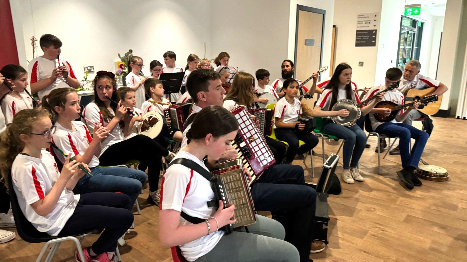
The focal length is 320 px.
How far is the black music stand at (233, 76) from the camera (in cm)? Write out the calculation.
Endpoints: (241, 70), (230, 83)
True size ≈ 26.3 cm
Apparent size = sqrt((241 - 230)^2 + (83 - 70)^2) = 17 px
Depth = focal length * true size / apparent size = 320 * 26.3 / 17 = 495.1 cm
